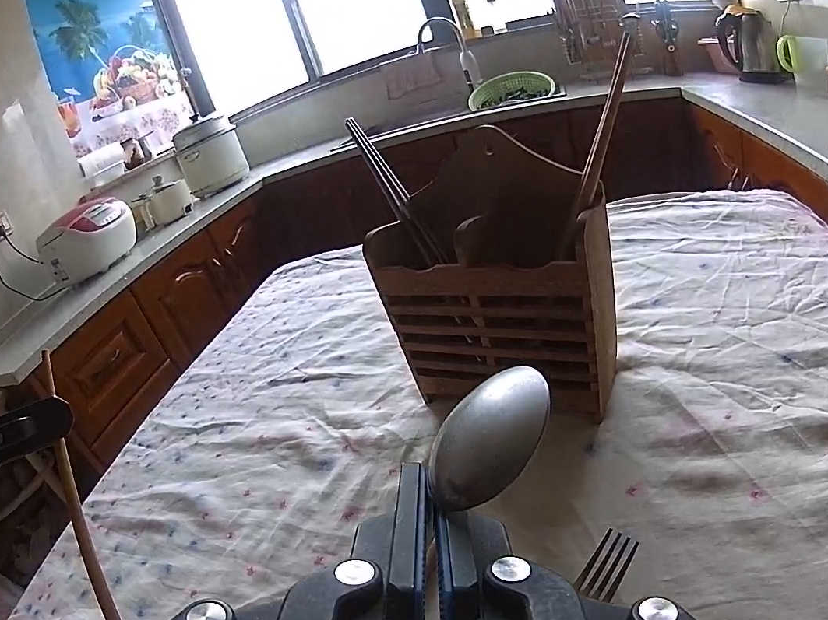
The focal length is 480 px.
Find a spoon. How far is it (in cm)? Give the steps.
Position in the image: (488, 438)
Edge pixels: (442, 508), (534, 369)
Apparent size = √((534 - 442)² + (508 - 369)²) = 167 px
Actual size ≈ 3.8 cm
Depth = focal length · actual size / apparent size = 480 · 3.8 / 167 = 10.9 cm
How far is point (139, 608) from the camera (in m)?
0.265
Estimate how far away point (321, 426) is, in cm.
38.4
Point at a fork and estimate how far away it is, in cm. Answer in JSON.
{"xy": [614, 554], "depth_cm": 21.4}
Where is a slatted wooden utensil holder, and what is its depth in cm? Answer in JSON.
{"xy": [462, 322], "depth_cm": 30.9}
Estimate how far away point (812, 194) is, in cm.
50.9
